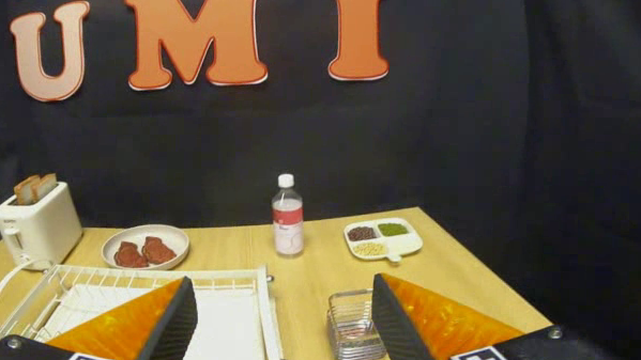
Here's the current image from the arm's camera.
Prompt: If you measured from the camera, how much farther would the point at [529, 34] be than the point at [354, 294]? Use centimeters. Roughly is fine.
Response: 28 cm.

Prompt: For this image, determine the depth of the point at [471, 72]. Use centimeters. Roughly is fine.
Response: 81 cm.

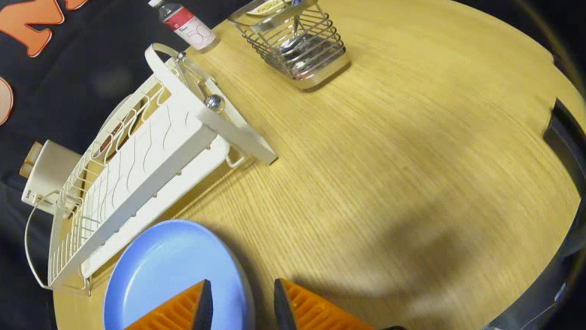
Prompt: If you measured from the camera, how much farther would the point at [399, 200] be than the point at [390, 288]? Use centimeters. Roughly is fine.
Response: 3 cm.

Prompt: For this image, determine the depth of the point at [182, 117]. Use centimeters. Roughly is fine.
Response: 32 cm.

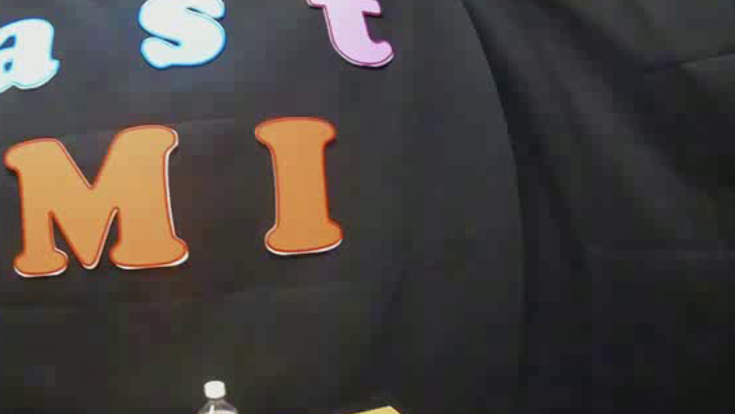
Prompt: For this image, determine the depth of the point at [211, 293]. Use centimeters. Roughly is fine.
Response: 73 cm.

